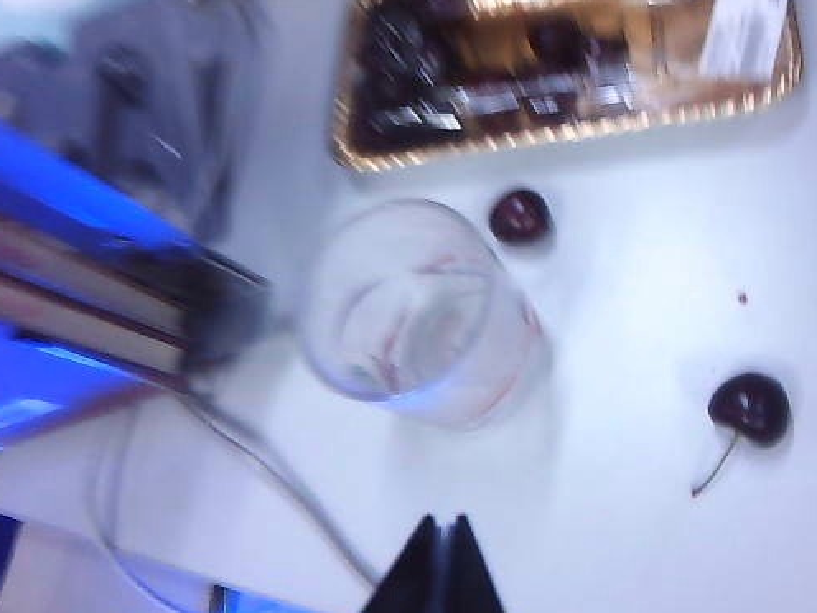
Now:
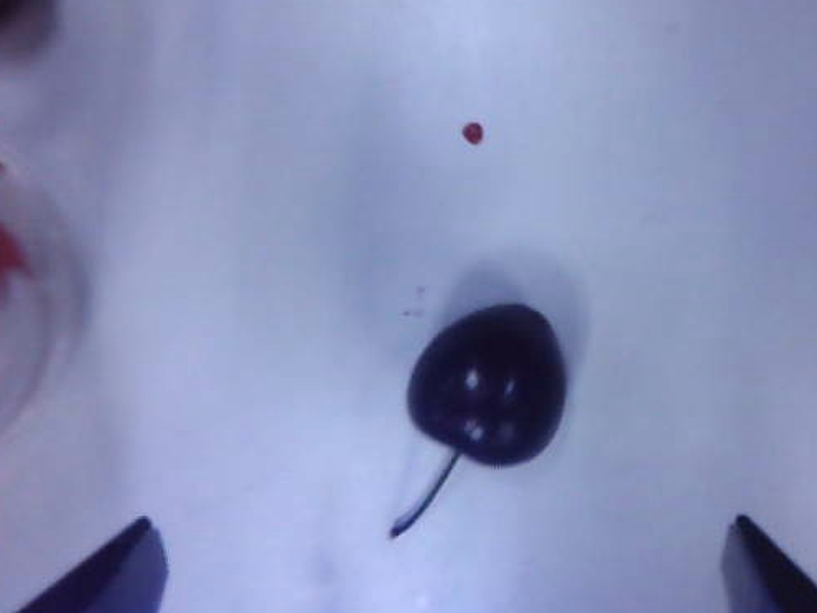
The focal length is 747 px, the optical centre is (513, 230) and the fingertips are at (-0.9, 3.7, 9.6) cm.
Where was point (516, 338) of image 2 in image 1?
[763, 384]
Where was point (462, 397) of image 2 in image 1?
[737, 406]
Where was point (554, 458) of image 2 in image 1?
[783, 453]
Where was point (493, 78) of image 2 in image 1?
[753, 275]
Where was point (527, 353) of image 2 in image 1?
[769, 391]
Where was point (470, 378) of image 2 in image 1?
[741, 397]
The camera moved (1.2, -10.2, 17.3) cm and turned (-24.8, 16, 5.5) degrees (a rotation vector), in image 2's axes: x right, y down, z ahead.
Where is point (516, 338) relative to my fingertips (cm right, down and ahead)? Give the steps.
Match in image 1: (763, 384)
Lens distortion: small
Corrected for the turn = (763, 384) rotated by (24.8, -16, -5.5) degrees = (542, 40)
Disparity in y = 40 - 338 = -298 px
Pixels from centre = 40 - 230 = -190 px
Depth = (focal length * move down - pixels from centre * move ahead) / disparity = (747 * (-10.2) - (-190) * 17.3) / (-298) = (-7619.4 - (-3287)) / (-298) = -4332.4 / (-298) = 14.5 cm
Right of the camera = (x - centre x) * depth / focal length = (516 - 513) * 14.5 / 747 = 0.1 cm
Down from the camera = (y - centre y) * depth / focal length = (338 - 230) * 14.5 / 747 = 2.1 cm
Offset = (right, down, depth) - fingertips = (0.1, 2.1, 14.5) - (-0.9, 3.7, 9.6) = (1.0, -1.6, 4.9) cm
Between the fingers? no
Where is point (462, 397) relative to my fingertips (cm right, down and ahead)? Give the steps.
Match in image 1: (737, 406)
Lens distortion: small
Corrected for the turn = (737, 406) rotated by (24.8, -16, -5.5) degrees = (519, 64)
Disparity in y = 64 - 397 = -333 px
Pixels from centre = 64 - 230 = -166 px
Depth = (focal length * move down - pixels from centre * move ahead) / disparity = (747 * (-10.2) - (-166) * 17.3) / (-333) = (-7619.4 - (-2871.8)) / (-333) = -4747.6 / (-333) = 14.3 cm
Right of the camera = (x - centre x) * depth / focal length = (462 - 513) * 14.3 / 747 = -1.0 cm
Down from the camera = (y - centre y) * depth / focal length = (397 - 230) * 14.3 / 747 = 3.2 cm
Offset = (right, down, depth) - fingertips = (-1.0, 3.2, 14.3) - (-0.9, 3.7, 9.6) = (-0.1, -0.5, 4.7) cm
Between the fingers? no
